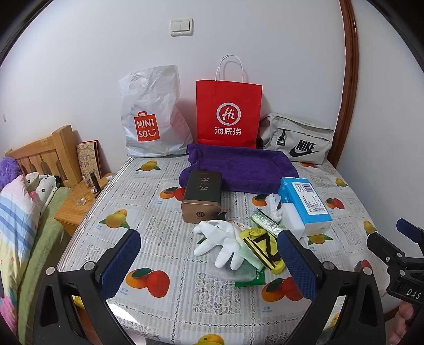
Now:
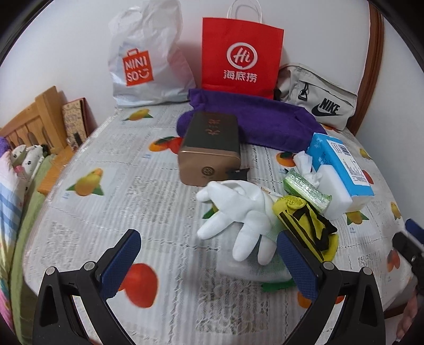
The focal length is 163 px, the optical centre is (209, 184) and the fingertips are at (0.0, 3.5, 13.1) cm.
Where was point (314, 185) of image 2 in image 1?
[277, 219]
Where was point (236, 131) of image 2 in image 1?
[219, 186]
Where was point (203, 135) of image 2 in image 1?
[197, 190]
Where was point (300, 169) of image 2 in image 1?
[269, 208]
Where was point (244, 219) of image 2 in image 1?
[222, 243]
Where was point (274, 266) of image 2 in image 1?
[242, 271]
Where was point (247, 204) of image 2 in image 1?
[223, 234]
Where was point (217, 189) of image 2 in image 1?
[205, 226]
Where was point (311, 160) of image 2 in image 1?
[280, 199]
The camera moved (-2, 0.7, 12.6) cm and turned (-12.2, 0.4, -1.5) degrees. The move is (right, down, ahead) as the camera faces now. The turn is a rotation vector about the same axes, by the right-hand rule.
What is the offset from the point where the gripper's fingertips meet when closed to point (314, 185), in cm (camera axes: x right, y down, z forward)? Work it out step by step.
Same point in image 1: (277, 219)
Lens distortion: too large to triangulate
Depth by eye ≈ 22.4 cm
Right of the camera ≈ 17.0 cm
Down from the camera ≈ 0.2 cm
From the fingertips = (right, down, depth) - fingertips = (17.0, 0.2, 22.4) - (0.0, 3.5, 13.1) = (17.0, -3.3, 9.3) cm
Is that point where the fingertips would close? no
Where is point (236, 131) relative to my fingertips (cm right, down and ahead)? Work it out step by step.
Same point in image 1: (219, 186)
Lens distortion: too large to triangulate
Depth by eye ≈ 23.2 cm
Right of the camera ≈ 4.0 cm
Down from the camera ≈ -7.8 cm
From the fingertips = (right, down, depth) - fingertips = (4.0, -7.8, 23.2) - (0.0, 3.5, 13.1) = (4.0, -11.3, 10.1) cm
Is that point where the fingertips would close? no
